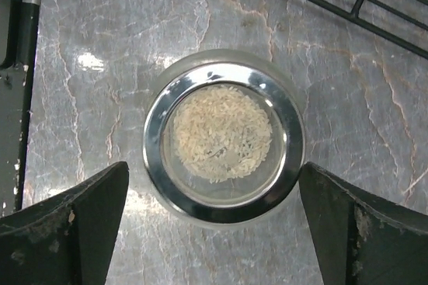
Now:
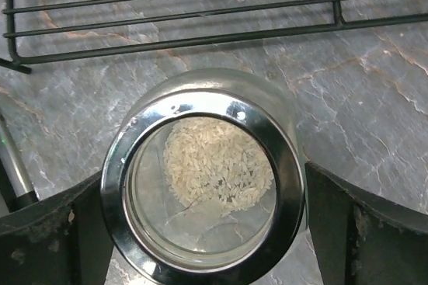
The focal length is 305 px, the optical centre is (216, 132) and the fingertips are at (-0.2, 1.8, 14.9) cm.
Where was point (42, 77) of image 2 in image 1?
out of view
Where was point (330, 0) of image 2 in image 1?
out of view
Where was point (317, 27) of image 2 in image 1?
[336, 8]
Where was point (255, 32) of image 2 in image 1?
out of view
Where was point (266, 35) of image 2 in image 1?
out of view
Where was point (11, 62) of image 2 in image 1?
out of view
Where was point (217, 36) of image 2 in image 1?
out of view
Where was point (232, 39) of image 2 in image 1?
out of view
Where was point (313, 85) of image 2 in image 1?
[306, 54]
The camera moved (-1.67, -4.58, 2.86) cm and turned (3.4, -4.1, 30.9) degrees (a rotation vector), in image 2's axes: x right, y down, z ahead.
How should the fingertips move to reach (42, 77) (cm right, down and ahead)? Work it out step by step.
In image 1: out of view, so can't triangulate
Estimated depth ≈ 21.4 cm
Right of the camera ≈ -12.4 cm
Down from the camera ≈ -3.9 cm
Offset = (right, down, depth) - fingertips = (-12.4, -3.9, 21.4) - (-0.2, 1.8, 14.9) = (-12.2, -5.7, 6.5) cm
Between the fingers? no
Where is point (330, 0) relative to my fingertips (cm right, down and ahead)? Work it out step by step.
In image 1: out of view, so can't triangulate
Estimated depth ≈ 18.9 cm
Right of the camera = (x - centre x) * depth / focal length = (330 - 216) * 18.9 / 305 = 7.1 cm
Down from the camera = (y - centre y) * depth / focal length = (0 - 132) * 18.9 / 305 = -8.2 cm
Offset = (right, down, depth) - fingertips = (7.1, -8.2, 18.9) - (-0.2, 1.8, 14.9) = (7.3, -10.0, 4.0) cm
Between the fingers? no
